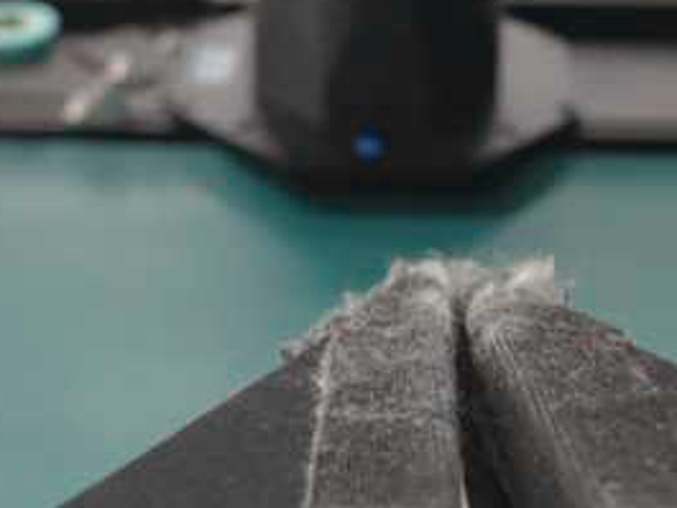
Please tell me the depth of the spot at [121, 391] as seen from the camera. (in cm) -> 64.6
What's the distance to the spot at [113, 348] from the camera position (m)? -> 0.672
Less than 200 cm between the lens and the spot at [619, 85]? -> Yes.
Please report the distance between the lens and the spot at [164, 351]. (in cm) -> 67.1
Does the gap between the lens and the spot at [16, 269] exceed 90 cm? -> No.
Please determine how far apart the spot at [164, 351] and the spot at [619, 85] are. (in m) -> 0.347
